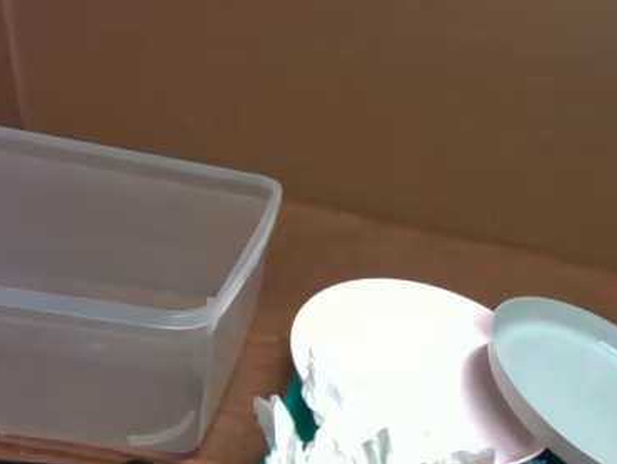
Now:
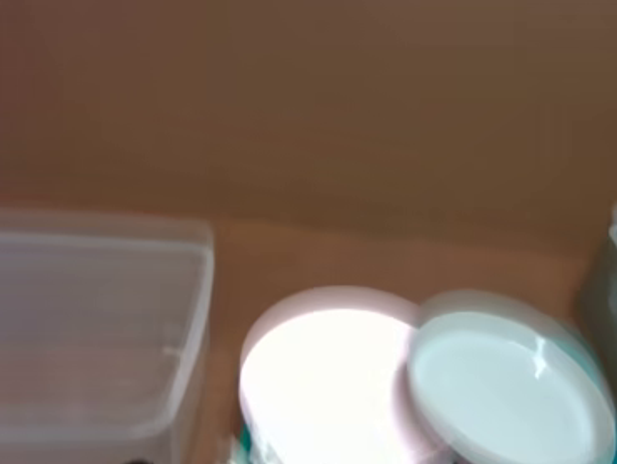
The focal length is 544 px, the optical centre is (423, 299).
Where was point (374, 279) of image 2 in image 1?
[442, 273]
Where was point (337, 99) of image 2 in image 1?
[423, 83]
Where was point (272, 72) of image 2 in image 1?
[361, 49]
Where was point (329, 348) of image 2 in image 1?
[394, 321]
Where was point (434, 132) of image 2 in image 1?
[520, 128]
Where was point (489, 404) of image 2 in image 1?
[579, 402]
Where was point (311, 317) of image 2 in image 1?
[377, 286]
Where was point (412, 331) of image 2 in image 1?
[488, 314]
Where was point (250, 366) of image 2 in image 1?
[307, 317]
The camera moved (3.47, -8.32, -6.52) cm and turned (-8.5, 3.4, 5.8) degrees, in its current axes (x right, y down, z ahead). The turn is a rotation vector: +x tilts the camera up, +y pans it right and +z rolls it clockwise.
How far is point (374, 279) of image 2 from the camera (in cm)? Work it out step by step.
Match in image 1: (442, 273)
Lens distortion: small
With the camera's turn undone = (442, 273) rotated by (8.5, -3.4, -5.8) degrees = (403, 191)
Shift in y = 191 - 279 = -88 px
Pixels from centre = 191 - 299 = -108 px
Depth = (focal length × move down - pixels from centre × move ahead) / shift = (544 × (-8.32) - (-108) × (-6.52)) / (-88) = (-4526.08 - 704.16) / (-88) = -5230.24 / (-88) = 59.4 cm
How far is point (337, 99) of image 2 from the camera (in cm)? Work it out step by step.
Match in image 1: (423, 83)
Lens distortion: small
With the camera's turn undone = (423, 83) rotated by (8.5, -3.4, -5.8) degrees = (362, -15)
Shift in y = -15 - 99 = -114 px
Pixels from centre = -15 - 299 = -314 px
Depth = (focal length × move down - pixels from centre × move ahead) / shift = (544 × (-8.32) - (-314) × (-6.52)) / (-114) = (-4526.08 - 2047.28) / (-114) = -6573.36 / (-114) = 57.7 cm
